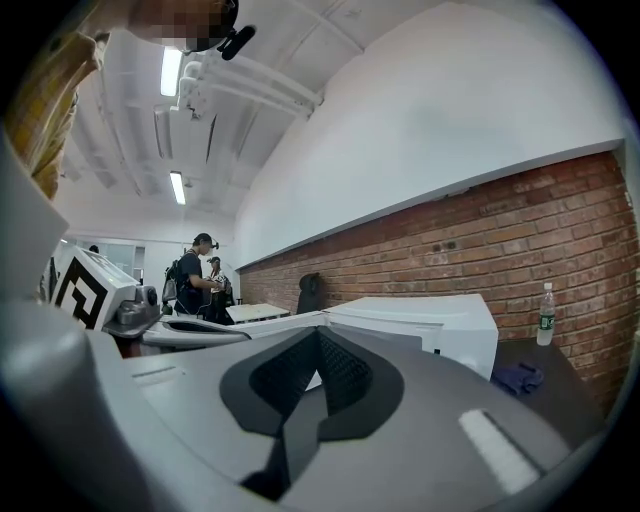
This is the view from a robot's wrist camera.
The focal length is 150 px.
In the actual world, the spot at (308, 217) is how far from the microwave at (429, 325)? Use metres. Tell me briefly.
Looks like 1.10 m.
Is the spot at (273, 133) farther from the camera than the microwave at (429, 325), or is it the other way around? Tell me briefly.
I think the spot at (273, 133).
Give the depth of the spot at (415, 216) relative to the camera. Use metres. Tell me briefly.
0.69 m.
